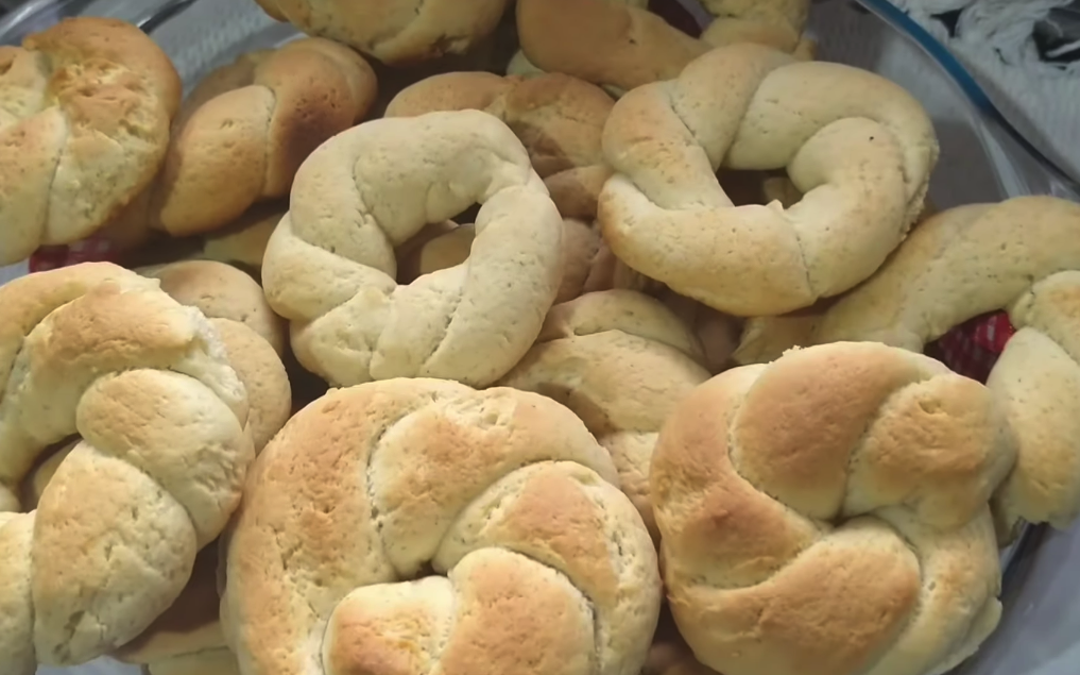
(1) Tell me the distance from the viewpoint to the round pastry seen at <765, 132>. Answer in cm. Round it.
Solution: 34
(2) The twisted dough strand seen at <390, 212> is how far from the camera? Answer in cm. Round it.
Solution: 33
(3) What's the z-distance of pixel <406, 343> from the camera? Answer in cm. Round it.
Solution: 31
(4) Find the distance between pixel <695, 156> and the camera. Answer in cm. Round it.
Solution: 33
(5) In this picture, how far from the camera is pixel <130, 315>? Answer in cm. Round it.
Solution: 29
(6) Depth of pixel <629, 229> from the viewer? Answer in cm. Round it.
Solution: 33
